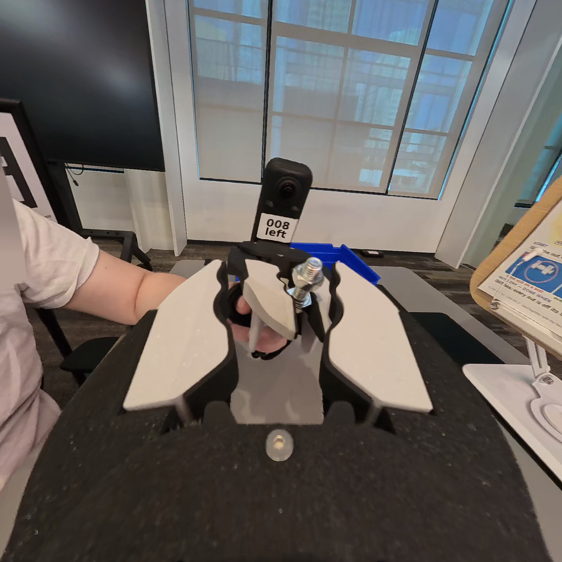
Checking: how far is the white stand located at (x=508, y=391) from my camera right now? 14.6 inches
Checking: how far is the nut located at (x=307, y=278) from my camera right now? 5.1 inches
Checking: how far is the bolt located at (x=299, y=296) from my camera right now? 5.7 inches
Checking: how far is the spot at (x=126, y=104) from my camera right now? 49.3 inches
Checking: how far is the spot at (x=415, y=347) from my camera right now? 3.0 inches
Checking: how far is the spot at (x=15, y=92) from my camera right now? 45.7 inches
